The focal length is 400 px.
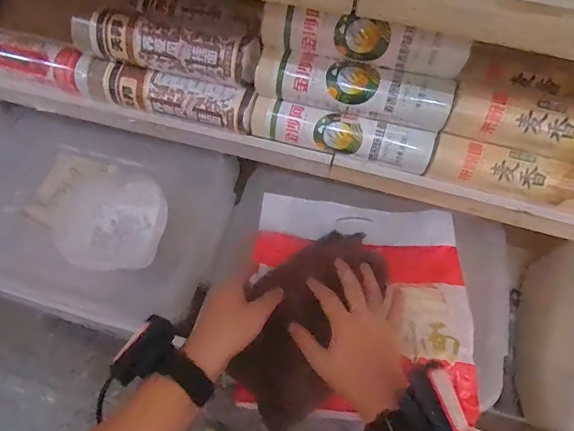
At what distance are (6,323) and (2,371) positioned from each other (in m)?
0.164

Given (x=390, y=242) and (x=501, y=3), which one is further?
(x=390, y=242)

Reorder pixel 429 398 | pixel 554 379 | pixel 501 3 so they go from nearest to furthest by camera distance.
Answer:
pixel 501 3 < pixel 429 398 < pixel 554 379

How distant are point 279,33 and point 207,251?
1.080ft

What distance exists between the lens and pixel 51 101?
59.7 centimetres

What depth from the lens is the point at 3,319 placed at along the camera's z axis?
4.615 feet

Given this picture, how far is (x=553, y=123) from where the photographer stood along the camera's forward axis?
0.447m

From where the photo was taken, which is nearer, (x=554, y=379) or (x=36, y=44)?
(x=36, y=44)

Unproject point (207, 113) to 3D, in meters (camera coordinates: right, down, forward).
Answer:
(-0.108, -0.139, 0.544)

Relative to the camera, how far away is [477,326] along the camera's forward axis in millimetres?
572

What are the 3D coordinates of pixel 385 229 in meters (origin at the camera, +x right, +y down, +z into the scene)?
(0.150, 0.021, 0.609)

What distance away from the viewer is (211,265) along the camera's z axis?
0.620 metres

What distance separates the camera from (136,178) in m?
0.621

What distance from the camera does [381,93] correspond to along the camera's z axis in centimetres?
47.6

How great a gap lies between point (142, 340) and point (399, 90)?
402mm

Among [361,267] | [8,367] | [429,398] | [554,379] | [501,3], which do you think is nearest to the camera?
[501,3]

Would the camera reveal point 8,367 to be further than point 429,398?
Yes

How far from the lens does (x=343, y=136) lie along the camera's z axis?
0.521 m

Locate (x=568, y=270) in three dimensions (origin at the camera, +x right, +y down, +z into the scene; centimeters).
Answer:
(48.5, 9.4, 68.9)

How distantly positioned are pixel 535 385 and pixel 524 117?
1.706ft

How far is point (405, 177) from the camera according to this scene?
537mm

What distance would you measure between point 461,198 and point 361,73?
213mm

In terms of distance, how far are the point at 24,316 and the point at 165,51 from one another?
4.367 feet
